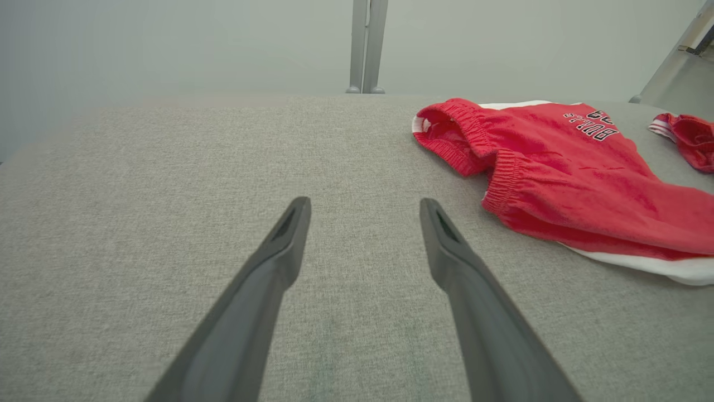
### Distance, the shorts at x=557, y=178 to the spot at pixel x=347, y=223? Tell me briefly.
About 16.0 cm, straight-line.

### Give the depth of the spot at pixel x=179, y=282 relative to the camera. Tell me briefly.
About 17.8 cm.

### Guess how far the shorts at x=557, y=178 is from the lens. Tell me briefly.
About 19.5 cm from the camera.

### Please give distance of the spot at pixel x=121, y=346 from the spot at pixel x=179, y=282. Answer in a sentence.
They're about 4.5 cm apart.

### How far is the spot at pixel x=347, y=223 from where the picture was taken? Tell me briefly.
Maybe 21.8 cm.

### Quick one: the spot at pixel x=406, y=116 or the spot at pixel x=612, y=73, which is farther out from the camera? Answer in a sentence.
The spot at pixel x=612, y=73 is more distant.

